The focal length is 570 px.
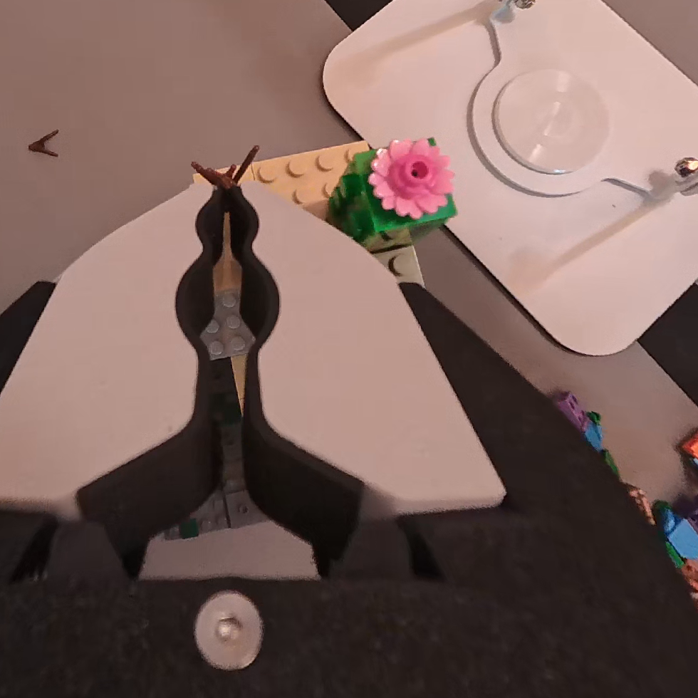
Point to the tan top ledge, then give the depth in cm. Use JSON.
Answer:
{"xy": [307, 172], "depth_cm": 14.9}

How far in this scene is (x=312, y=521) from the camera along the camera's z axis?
78 mm

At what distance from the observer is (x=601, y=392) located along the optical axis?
0.346 meters

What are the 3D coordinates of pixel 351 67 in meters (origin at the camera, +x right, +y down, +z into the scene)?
(0.002, -0.165, 0.317)

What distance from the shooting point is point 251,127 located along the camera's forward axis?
1.014 ft

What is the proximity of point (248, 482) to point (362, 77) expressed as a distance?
0.295m

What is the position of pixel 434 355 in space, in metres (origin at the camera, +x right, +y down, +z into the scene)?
(0.011, 0.000, 0.088)

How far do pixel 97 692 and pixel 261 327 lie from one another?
5.9 cm

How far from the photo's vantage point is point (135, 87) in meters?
0.296

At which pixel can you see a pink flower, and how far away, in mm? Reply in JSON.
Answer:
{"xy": [411, 176], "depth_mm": 103}

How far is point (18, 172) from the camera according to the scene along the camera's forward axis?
11.11 inches

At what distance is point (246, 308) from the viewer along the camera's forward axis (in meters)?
0.105

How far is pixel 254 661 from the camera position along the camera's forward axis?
0.054m

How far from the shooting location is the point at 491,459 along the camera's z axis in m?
0.077
